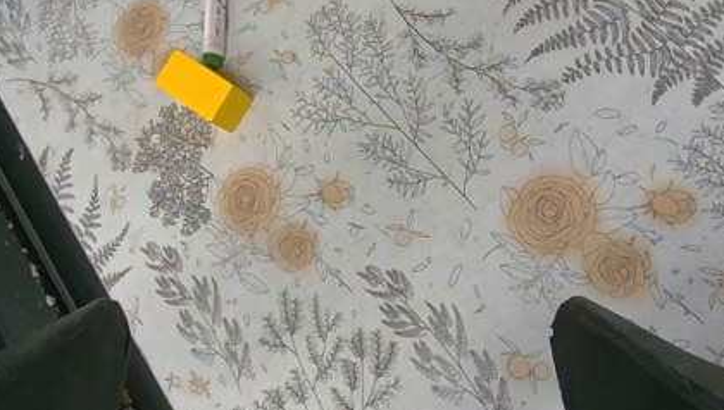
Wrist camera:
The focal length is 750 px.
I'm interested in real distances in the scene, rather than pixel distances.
(1) how far pixel (585, 223) from pixel (243, 335)
No need to be exact. Say it as you would aloud.
Solution: One hundred ninety-five millimetres
(2) How far away does pixel (585, 223) sit from the point where this was shot? No need to be exact. Say it as you would aloud.
Solution: Three hundred seventy millimetres
(3) What's the depth of pixel (243, 335) in this frame? No need to be exact. Say it as you would aloud.
Solution: Four hundred twenty millimetres
(4) Find the depth of pixel (712, 159). No need to be exact. Say it as you would aloud.
Solution: Three hundred fifty-six millimetres
(5) the depth at pixel (114, 240)? No need to be exact. Say it as you would aloud.
Solution: Four hundred sixty-one millimetres
